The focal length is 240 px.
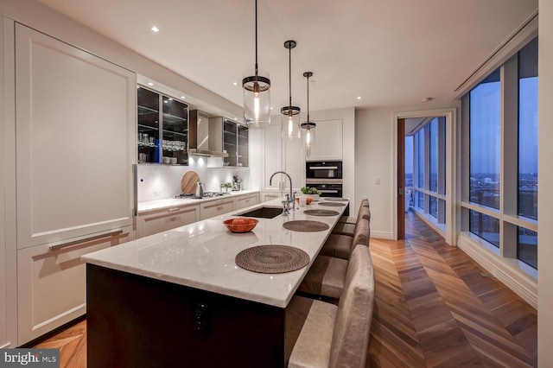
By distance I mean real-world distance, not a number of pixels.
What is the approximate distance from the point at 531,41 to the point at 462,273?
106 inches

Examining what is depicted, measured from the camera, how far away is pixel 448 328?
2008 mm

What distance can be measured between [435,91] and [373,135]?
128 centimetres

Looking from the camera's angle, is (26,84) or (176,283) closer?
(176,283)

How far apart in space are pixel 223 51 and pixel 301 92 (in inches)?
64.6

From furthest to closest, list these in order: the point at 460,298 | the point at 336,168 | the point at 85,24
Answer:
the point at 336,168 → the point at 460,298 → the point at 85,24

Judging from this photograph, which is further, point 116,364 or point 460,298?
point 460,298

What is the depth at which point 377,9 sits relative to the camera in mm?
1910

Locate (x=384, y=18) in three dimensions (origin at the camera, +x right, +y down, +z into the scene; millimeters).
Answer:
(910, -1388, 2029)

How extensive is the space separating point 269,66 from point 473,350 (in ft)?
10.6

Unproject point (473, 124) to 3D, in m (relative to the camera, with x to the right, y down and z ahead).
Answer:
(3.22, -0.97, 3.96)

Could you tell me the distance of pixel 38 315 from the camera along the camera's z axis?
183 centimetres

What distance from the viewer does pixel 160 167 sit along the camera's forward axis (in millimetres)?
3631

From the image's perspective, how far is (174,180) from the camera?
3930 millimetres

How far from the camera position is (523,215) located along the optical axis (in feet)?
9.04

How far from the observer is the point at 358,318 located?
841mm

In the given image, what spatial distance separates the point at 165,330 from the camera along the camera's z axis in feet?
3.50

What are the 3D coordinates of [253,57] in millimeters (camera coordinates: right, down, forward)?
(-255, -1411, 2695)

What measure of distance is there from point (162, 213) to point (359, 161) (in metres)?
3.79

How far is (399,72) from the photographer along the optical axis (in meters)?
3.11

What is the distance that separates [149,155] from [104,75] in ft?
3.39

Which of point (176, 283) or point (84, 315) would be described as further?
point (84, 315)

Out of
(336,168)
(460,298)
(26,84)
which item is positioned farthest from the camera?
(336,168)
